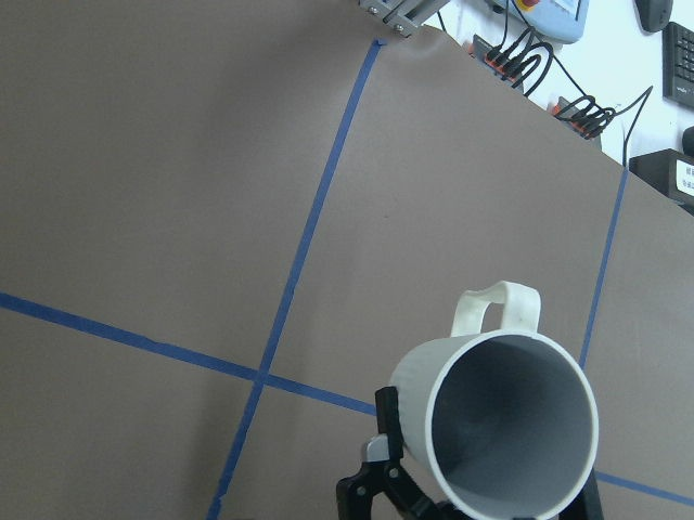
Can you measure point (26, 387) to point (20, 241)?
[A] 6.5 cm [B] 4.0 cm [C] 10.7 cm

[C] 10.7 cm

What's the camera depth reading for point (126, 23)?
[A] 72.8 cm [B] 40.8 cm

[B] 40.8 cm

depth of point (229, 406)
[A] 20.8 cm [B] 43.1 cm

[B] 43.1 cm

Estimate how far from the lens point (135, 360) is.
[A] 40.0 cm [B] 22.8 cm

[A] 40.0 cm

Range to point (26, 387)?
[A] 24.9 cm [B] 17.0 cm [C] 36.6 cm

[C] 36.6 cm

How far off is point (588, 291) from whoever took this picture?
[A] 30.6 cm [B] 64.2 cm [C] 282.1 cm [D] 134.5 cm

[B] 64.2 cm

What's farther from the viewpoint: point (20, 241) or point (561, 229)?
[A] point (561, 229) [B] point (20, 241)

[A] point (561, 229)

